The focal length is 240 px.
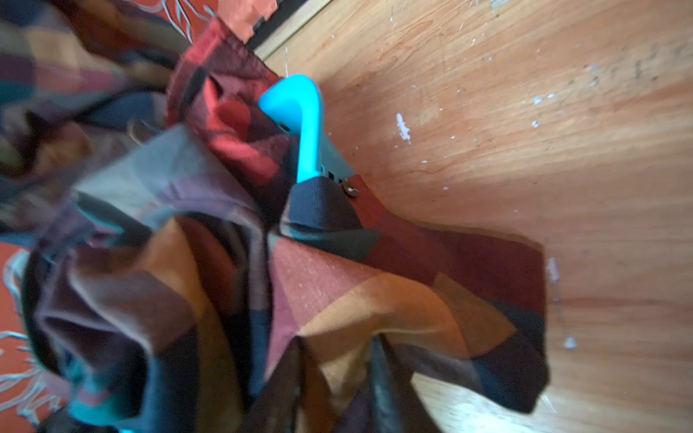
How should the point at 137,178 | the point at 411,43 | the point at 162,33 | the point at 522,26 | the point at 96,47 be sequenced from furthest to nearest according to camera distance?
1. the point at 162,33
2. the point at 96,47
3. the point at 411,43
4. the point at 522,26
5. the point at 137,178

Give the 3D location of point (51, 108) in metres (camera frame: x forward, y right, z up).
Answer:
(0.302, -0.360, 0.119)

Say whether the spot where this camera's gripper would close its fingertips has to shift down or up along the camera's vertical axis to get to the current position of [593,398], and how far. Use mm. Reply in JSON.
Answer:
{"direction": "down", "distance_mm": 33}

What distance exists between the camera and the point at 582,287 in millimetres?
125

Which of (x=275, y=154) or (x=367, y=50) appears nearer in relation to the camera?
(x=275, y=154)

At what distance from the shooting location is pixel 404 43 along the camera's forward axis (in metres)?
0.23

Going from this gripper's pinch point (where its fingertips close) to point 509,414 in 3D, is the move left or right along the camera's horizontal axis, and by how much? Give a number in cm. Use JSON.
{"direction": "right", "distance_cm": 9.3}

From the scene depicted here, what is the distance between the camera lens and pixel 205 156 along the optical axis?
12.1 centimetres

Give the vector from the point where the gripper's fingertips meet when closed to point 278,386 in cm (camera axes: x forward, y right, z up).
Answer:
(-2.6, -1.8, 0.4)

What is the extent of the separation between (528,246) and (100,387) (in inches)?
8.28

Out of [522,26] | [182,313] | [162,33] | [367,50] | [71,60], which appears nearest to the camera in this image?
[182,313]

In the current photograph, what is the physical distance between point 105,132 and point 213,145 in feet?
1.14

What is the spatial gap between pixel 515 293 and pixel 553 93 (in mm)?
115

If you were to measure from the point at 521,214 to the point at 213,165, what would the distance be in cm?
17.7

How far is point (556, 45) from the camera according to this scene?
151 millimetres

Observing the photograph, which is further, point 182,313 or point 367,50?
point 367,50

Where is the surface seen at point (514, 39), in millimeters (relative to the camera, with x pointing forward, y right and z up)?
(167, 121, 111)

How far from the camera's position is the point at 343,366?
0.08 metres

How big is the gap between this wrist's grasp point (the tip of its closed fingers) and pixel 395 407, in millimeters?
37

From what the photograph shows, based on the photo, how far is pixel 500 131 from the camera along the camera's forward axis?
163mm

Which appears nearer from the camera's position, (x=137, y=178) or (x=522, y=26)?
(x=137, y=178)

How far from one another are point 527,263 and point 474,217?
39 millimetres

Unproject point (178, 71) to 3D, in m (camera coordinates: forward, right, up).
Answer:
(0.168, -0.111, 0.090)

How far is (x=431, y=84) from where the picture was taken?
0.20 metres

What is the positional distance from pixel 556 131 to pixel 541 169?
0.02 metres

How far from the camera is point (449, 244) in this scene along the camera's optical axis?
0.523 ft

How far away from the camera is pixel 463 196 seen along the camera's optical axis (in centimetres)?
17.1
